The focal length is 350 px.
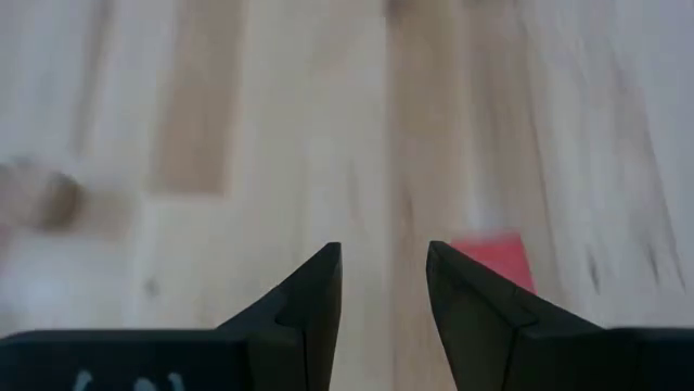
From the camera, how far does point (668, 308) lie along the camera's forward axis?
153mm

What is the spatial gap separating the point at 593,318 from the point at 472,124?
0.108 m

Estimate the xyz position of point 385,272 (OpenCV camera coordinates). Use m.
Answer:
(0.017, 0.037, 0.170)

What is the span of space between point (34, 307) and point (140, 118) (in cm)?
11.7

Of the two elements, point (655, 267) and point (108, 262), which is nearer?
point (655, 267)

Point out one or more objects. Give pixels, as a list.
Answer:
- small red block (493, 261)

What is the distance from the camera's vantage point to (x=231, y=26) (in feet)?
0.719

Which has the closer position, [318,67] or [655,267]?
[655,267]

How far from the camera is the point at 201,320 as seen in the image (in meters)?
0.173

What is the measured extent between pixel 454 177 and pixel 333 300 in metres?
0.116

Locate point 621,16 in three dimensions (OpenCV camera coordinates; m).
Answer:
(0.152, -0.101, 0.193)

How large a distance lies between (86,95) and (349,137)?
0.171 meters

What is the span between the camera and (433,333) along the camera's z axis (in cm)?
16.0

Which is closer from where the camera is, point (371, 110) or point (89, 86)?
point (371, 110)

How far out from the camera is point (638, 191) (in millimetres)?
167

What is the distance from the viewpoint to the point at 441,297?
3.50 inches

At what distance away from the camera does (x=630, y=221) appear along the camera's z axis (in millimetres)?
164

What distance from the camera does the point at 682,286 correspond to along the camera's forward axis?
6.09 inches
